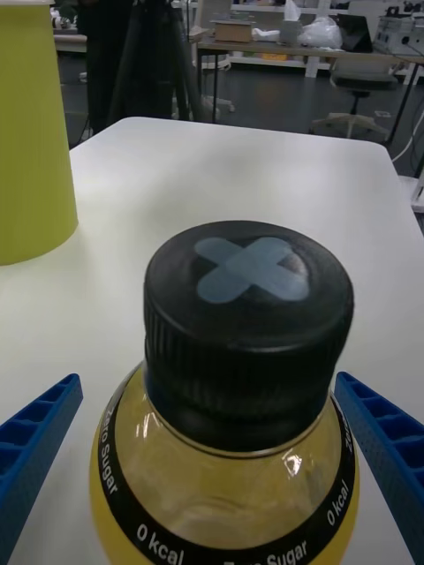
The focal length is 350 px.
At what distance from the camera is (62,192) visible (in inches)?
15.30

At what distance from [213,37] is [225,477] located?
115.46 inches

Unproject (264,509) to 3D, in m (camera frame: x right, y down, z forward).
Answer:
(0.016, 0.066, 0.101)

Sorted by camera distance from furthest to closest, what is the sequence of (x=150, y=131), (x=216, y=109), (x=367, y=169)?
(x=216, y=109), (x=150, y=131), (x=367, y=169)

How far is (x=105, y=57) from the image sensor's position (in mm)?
1321

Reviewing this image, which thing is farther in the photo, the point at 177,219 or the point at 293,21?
the point at 293,21

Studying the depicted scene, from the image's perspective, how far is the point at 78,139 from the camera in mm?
2795

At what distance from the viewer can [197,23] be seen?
8.525ft

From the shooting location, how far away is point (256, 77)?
5.419 meters

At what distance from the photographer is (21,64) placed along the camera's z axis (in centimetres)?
28.8

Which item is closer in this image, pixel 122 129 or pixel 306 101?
pixel 122 129

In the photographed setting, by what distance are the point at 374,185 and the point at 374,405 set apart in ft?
1.745

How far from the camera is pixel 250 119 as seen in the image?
3.562m

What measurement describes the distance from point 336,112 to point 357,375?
4289 mm

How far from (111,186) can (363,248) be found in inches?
14.88

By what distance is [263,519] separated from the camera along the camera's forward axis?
100 mm

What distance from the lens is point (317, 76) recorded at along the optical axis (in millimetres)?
5527

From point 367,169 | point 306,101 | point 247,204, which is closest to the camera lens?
point 247,204

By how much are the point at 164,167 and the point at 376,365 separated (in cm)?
47.4

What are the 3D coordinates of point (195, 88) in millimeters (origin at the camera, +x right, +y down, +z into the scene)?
(-57, -748, 1318)

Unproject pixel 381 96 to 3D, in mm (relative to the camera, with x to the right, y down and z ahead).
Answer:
(2158, -2377, 4348)

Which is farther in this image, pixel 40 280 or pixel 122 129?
pixel 122 129

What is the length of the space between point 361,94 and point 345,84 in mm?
341
